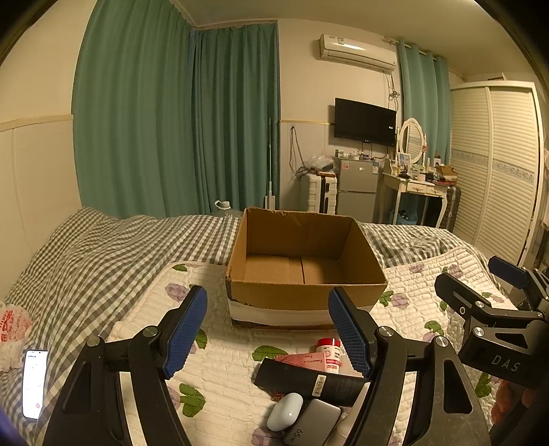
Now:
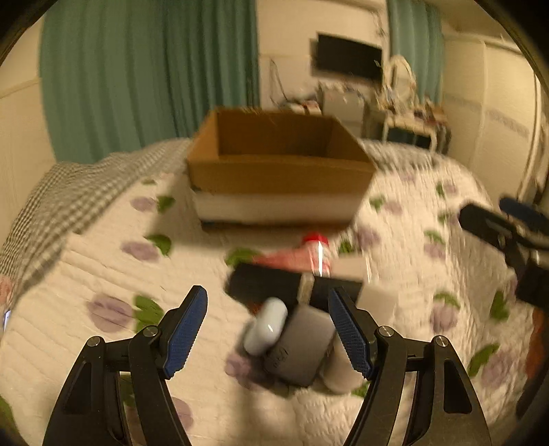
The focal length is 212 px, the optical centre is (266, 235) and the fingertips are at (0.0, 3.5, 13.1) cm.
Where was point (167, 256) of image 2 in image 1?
[204, 349]
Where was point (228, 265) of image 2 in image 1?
[255, 359]
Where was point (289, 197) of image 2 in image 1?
[311, 313]
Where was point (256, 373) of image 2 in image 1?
[276, 443]
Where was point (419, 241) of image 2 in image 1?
[419, 331]
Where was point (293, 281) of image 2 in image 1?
[309, 379]
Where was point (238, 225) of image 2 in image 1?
[264, 325]
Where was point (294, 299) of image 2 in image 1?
[310, 394]
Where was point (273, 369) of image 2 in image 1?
[290, 442]
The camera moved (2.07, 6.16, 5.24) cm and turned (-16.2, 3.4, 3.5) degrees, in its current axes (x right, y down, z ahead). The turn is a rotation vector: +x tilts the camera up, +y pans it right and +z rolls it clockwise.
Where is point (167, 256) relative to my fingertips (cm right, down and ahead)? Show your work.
Same point in image 1: (204, 349)
Lens distortion: noticeable, but triangulation still works here
Corrected for the turn = (204, 349) rotated by (16.2, -3.4, -3.5) degrees = (202, 285)
Shift in x = 202 - 167 = 35 px
Pixels from centre = 202 - 266 = -64 px
Depth = (focal length × move right - pixels from centre × move ahead) / shift = (212 × 2.07 - (-64) × 5.24) / 35 = (438.84 - (-335.36)) / 35 = 774.2 / 35 = 22.1 cm
Right of the camera ≈ -11.2 cm
Down from the camera ≈ 2.5 cm
From the fingertips = (right, down, depth) - fingertips = (-11.2, 2.5, 22.1) - (0.0, 3.5, 13.1) = (-11.2, -1.0, 9.0) cm
If I closed now, would that point be between the fingertips? no
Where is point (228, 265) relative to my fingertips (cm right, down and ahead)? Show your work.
Same point in image 1: (255, 359)
Lens distortion: too large to triangulate
Depth by eye ≈ 24.6 cm
Right of the camera ≈ -4.6 cm
Down from the camera ≈ 3.5 cm
From the fingertips = (right, down, depth) - fingertips = (-4.6, 3.5, 24.6) - (0.0, 3.5, 13.1) = (-4.6, 0.0, 11.5) cm
If I closed now, would that point be between the fingertips? no
